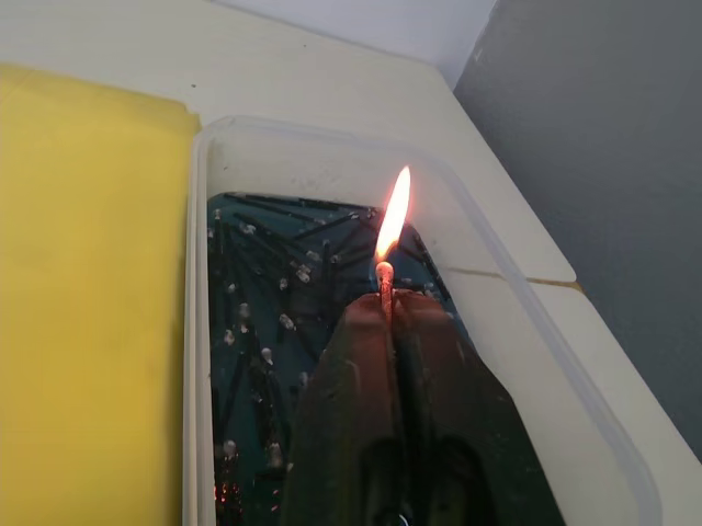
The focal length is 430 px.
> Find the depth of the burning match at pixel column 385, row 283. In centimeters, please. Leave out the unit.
10
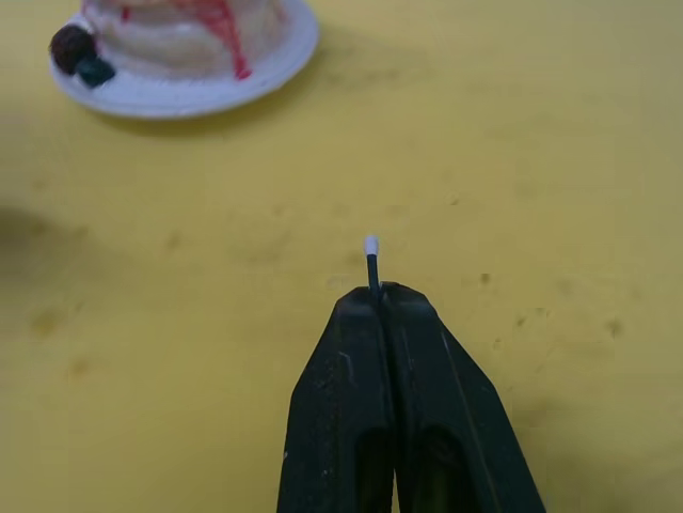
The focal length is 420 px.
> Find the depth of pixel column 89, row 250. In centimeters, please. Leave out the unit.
14
